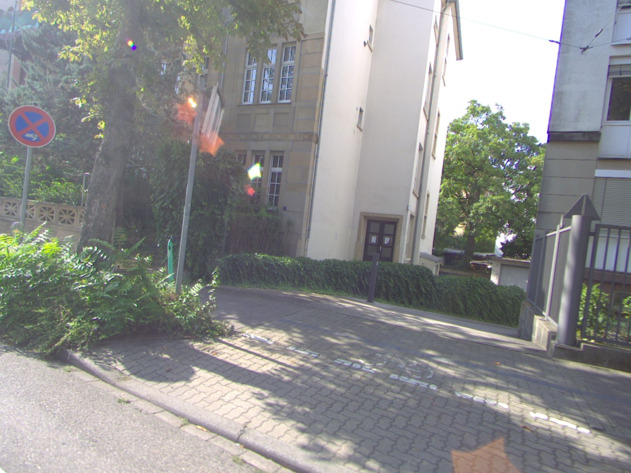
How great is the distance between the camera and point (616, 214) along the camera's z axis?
36.1 feet

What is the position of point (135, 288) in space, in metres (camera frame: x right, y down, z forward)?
(-2.26, 0.63, 4.73)

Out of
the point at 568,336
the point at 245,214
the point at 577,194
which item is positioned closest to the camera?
the point at 568,336

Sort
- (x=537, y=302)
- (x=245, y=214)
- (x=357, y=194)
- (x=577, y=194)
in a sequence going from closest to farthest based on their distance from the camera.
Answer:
(x=537, y=302) → (x=577, y=194) → (x=245, y=214) → (x=357, y=194)

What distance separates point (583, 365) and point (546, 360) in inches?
20.0

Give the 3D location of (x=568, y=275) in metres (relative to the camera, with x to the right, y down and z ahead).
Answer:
(3.89, 0.58, 6.25)

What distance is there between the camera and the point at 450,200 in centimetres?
2779

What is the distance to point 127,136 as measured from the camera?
17.9 ft

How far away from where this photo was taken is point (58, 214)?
10.9 m

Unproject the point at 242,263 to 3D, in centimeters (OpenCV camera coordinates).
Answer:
(-186, 66, 979)

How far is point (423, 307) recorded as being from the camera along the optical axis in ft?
46.2

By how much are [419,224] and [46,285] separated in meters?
18.9

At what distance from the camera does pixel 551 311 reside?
25.8 ft

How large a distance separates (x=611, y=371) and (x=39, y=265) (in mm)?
7994

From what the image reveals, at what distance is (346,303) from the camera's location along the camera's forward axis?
916 centimetres

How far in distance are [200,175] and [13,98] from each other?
13.9ft

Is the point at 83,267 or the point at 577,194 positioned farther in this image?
the point at 577,194

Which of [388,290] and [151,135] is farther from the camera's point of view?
[388,290]

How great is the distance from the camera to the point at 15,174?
42.7ft

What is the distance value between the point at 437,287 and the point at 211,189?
9773 millimetres

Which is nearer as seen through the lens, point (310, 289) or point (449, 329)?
point (449, 329)

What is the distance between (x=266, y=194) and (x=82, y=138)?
707 cm

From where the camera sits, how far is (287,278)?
34.5 ft
